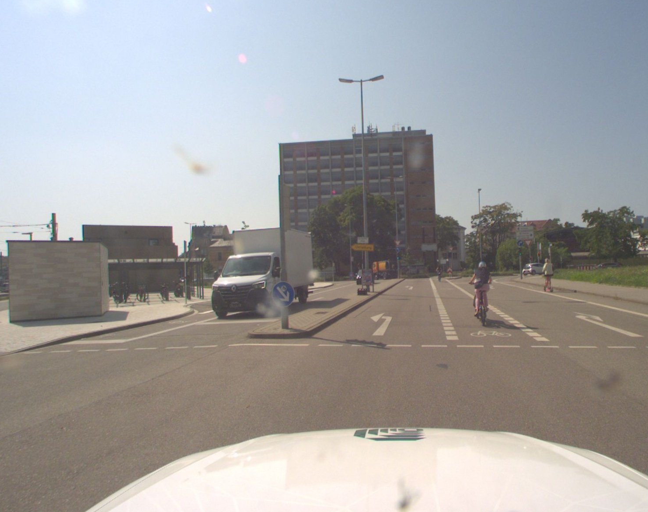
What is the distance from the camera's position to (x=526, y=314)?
41.0 ft

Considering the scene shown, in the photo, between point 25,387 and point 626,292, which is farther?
point 626,292

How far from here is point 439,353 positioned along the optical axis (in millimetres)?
7104

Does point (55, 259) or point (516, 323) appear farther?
point (55, 259)

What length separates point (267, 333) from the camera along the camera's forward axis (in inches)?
380

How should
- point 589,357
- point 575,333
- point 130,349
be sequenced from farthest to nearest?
point 130,349 → point 575,333 → point 589,357

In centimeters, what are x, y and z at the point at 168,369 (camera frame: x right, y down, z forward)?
(-236, 177, 702)

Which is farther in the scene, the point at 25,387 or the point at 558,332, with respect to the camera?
the point at 558,332

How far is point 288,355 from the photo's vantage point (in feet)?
25.5

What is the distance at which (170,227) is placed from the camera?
54725 millimetres

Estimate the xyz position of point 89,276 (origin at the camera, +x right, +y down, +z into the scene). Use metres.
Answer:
(-8.66, 0.78, 17.46)

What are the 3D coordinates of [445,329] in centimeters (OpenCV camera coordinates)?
(300, 176, 998)

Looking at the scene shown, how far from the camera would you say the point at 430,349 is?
303 inches

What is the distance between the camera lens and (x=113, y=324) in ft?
47.6

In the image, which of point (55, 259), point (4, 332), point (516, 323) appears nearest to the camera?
point (516, 323)

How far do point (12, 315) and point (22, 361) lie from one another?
44.9ft

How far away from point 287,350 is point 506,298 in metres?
13.7

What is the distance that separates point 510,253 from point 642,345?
2921 inches

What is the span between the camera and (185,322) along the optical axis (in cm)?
1465

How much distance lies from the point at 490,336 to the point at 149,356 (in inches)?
269

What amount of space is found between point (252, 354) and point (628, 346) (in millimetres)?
6928

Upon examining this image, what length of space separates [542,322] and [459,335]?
3.35 m

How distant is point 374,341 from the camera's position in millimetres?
8667
